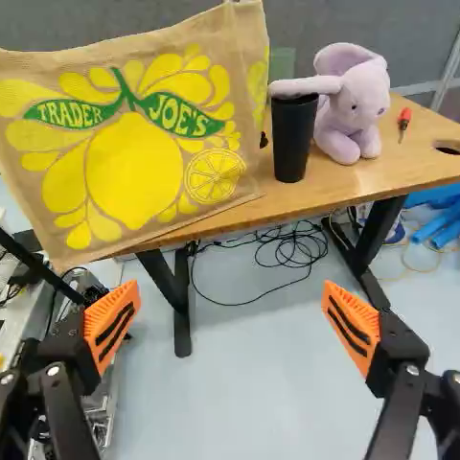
In this picture, how far from the camera is the pink plush toy, in cm?
45 cm
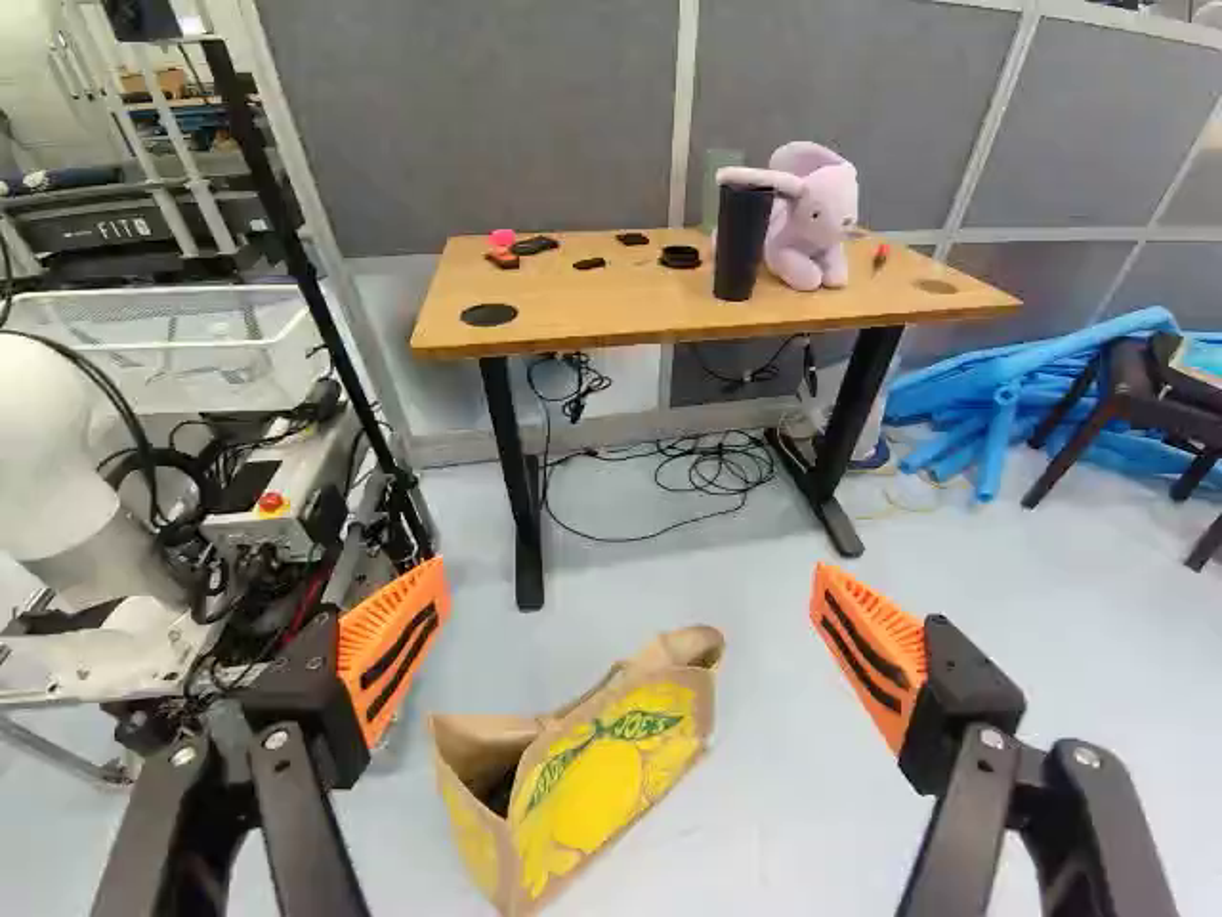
In this picture, how far from the camera is the brown paper bag, in cm?
69 cm
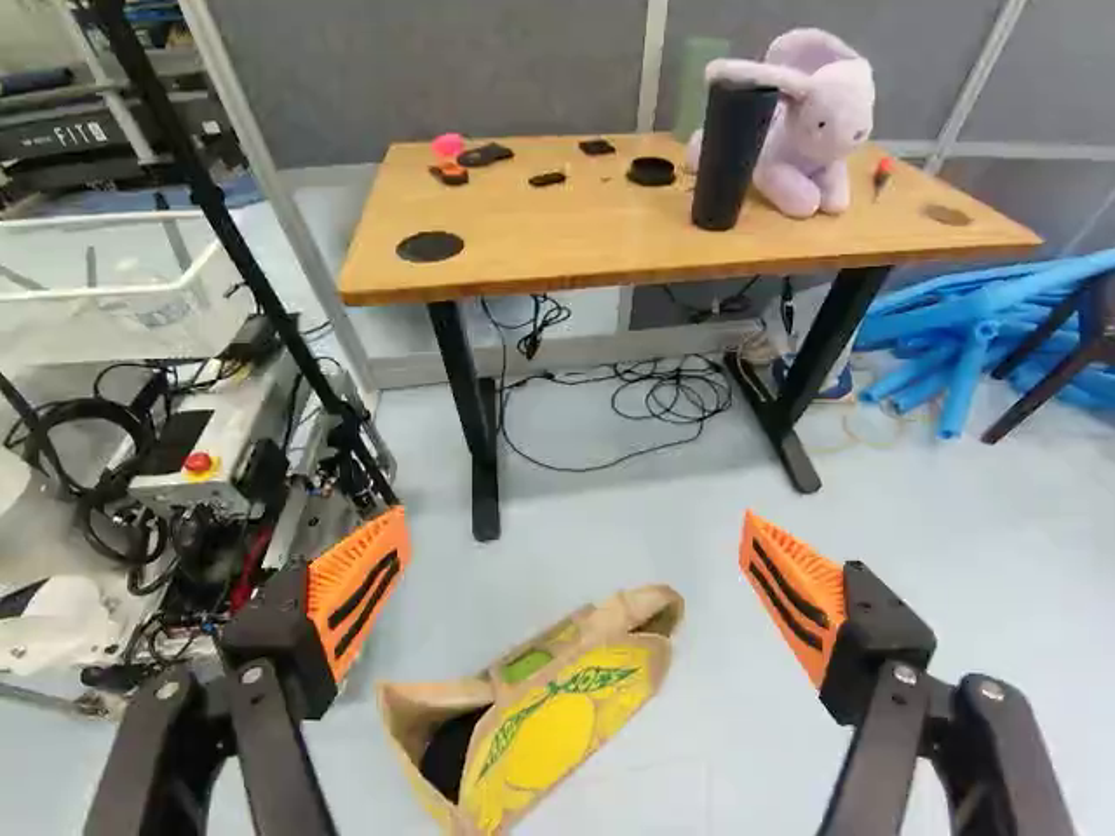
In this picture, how far from the camera is the brown paper bag, in cm?
55 cm
